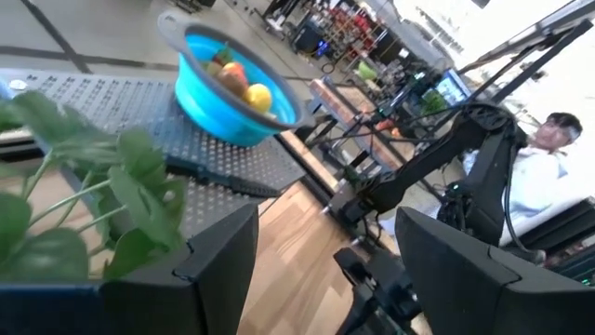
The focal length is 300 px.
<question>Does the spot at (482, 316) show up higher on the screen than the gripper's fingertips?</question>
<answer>no</answer>
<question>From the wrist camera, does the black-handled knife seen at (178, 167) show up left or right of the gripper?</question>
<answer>left</answer>
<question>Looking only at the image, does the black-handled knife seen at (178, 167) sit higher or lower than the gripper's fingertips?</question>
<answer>higher</answer>
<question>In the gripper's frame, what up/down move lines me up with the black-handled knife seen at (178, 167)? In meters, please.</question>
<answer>down by 0.046 m</answer>
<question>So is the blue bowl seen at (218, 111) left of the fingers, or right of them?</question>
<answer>left</answer>
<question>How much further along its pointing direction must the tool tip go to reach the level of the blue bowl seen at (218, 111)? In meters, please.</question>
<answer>0.261 m</answer>
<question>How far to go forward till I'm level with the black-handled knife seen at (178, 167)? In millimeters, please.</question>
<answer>192 mm</answer>
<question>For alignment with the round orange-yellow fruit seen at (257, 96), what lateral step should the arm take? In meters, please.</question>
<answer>left by 0.070 m</answer>
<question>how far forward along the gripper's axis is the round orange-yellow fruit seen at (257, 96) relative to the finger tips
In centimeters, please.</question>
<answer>32.9 cm</answer>
